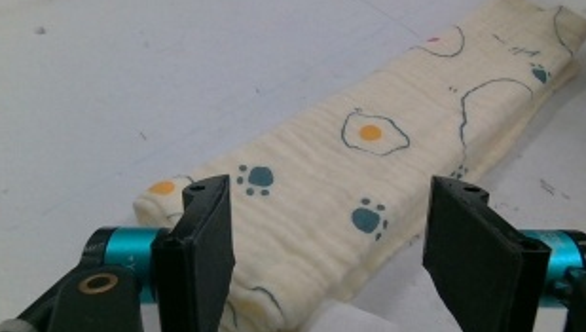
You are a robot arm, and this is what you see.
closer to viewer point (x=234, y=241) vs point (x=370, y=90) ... Point (x=234, y=241).
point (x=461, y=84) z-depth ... 22.0 cm.
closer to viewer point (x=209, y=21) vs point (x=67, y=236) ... Point (x=67, y=236).
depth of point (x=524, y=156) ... 22.2 cm.
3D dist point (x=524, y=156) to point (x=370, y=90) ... 9.4 cm.
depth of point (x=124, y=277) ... 6.7 cm.
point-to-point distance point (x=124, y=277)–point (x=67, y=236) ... 10.8 cm.
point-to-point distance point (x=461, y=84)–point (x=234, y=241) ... 15.3 cm.
